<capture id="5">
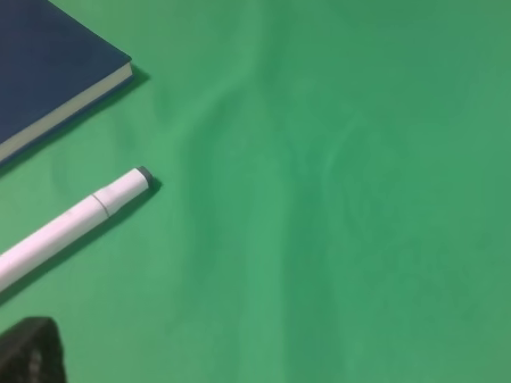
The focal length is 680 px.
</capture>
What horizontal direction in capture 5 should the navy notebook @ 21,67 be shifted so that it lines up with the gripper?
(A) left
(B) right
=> B
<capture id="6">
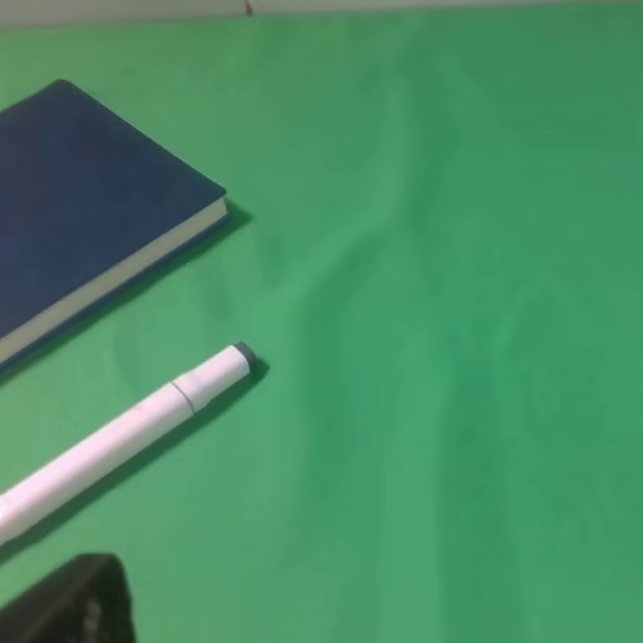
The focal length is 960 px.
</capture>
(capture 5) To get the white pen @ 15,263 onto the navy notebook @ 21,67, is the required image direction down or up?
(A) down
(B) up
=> B
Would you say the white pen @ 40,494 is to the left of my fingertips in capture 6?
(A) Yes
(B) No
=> A
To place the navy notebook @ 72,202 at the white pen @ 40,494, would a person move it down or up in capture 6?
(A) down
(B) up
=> A
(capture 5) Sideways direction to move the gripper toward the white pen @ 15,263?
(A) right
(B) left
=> B
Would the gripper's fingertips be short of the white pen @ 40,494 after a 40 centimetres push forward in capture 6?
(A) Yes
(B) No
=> B
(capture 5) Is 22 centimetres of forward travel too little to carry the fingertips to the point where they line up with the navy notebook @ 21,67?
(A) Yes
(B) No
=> A
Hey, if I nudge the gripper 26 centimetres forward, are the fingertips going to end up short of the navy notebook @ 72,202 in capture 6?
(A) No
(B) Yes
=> B
